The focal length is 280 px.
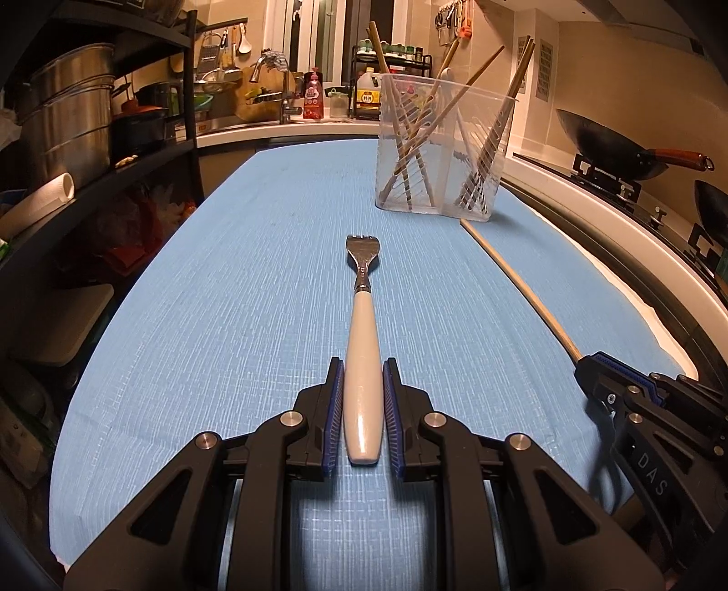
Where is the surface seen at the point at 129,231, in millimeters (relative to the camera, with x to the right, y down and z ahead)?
(-599, -163, 510)

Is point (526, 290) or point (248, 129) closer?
point (526, 290)

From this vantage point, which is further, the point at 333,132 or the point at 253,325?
the point at 333,132

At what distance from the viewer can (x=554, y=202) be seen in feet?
1.281

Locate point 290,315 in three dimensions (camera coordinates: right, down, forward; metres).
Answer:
(-0.044, 0.012, 0.162)

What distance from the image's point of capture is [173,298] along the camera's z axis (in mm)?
166

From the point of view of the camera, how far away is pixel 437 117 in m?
0.239

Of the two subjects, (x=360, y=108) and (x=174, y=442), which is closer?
(x=174, y=442)

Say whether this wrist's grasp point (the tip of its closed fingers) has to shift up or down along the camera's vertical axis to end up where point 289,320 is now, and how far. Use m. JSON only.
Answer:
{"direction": "up", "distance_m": 0.021}

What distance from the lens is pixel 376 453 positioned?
94 mm

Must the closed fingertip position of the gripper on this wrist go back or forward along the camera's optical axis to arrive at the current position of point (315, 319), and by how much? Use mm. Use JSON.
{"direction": "forward", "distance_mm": 30}

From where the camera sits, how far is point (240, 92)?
3.299 ft

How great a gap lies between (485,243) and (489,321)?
11.3 centimetres

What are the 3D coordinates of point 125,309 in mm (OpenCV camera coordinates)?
(-178, 10, 152)

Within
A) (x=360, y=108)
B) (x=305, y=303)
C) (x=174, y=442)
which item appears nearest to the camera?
(x=174, y=442)

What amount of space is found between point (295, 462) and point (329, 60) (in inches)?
66.99

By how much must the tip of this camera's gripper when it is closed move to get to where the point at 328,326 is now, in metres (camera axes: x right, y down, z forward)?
(-0.020, -0.018, 0.027)

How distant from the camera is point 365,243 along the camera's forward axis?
8.28 inches

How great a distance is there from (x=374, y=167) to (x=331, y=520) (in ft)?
1.612

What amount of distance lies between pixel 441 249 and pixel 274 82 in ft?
4.066

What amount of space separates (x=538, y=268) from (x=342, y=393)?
216mm

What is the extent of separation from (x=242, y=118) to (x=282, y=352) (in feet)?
4.719

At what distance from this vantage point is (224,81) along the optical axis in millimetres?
931

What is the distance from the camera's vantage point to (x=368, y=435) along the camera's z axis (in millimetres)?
95

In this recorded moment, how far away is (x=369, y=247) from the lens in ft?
0.675

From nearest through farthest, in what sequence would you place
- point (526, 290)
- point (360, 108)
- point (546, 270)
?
point (526, 290) < point (546, 270) < point (360, 108)

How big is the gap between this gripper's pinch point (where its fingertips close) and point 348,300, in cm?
5.6
